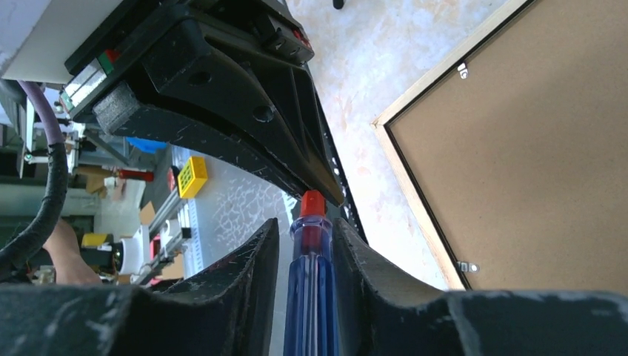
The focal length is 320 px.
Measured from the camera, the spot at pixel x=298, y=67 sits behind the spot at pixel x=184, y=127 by 4.7 centimetres.
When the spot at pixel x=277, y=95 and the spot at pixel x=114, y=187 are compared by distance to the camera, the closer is the spot at pixel x=277, y=95.
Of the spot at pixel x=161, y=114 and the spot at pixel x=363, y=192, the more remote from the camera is the spot at pixel x=363, y=192.
